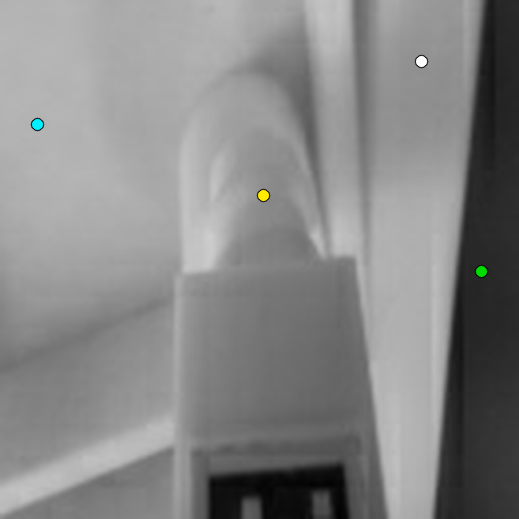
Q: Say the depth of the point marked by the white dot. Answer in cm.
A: about 13.3cm
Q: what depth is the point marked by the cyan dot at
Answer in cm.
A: about 15.6cm
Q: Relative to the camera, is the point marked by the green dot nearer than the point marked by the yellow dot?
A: nope
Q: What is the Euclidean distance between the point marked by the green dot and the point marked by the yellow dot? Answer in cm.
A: about 10.7cm
